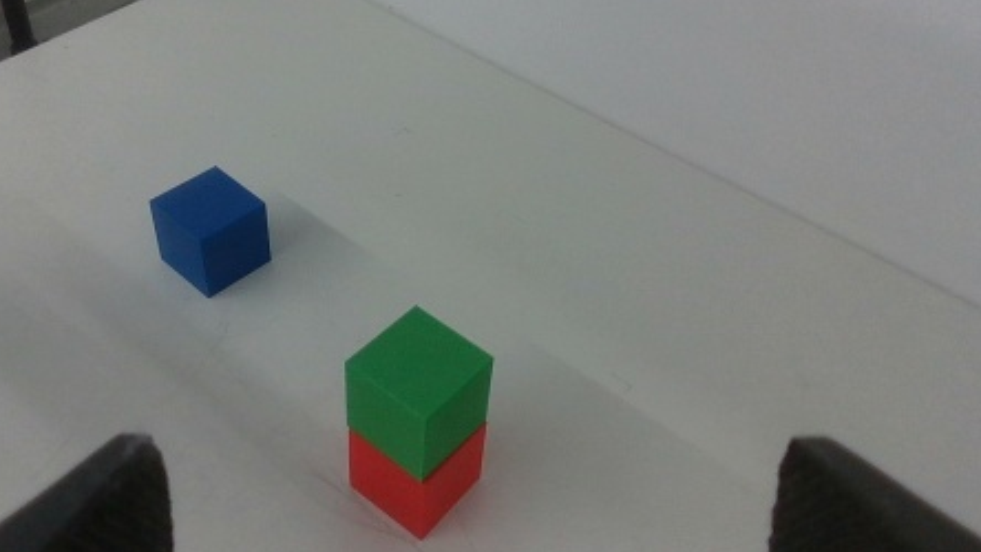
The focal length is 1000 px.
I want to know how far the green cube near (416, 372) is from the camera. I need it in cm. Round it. 46 centimetres.
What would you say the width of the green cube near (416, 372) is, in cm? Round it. 7 centimetres.
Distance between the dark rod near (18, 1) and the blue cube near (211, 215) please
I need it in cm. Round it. 38 centimetres.
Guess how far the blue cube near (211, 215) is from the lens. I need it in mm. 597 millimetres.
